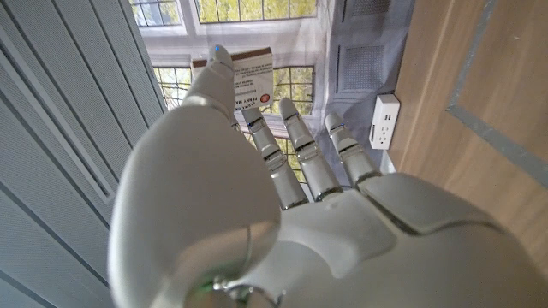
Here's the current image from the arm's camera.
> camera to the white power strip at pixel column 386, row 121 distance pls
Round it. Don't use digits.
fifty-five centimetres
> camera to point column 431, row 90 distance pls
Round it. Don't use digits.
thirty-eight centimetres
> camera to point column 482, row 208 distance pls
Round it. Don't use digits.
twenty-five centimetres
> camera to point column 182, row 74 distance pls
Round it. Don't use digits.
sixty-eight centimetres
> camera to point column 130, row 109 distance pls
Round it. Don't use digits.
one hundred thirty-six centimetres
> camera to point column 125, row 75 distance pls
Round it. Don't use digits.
one hundred thirty-one centimetres
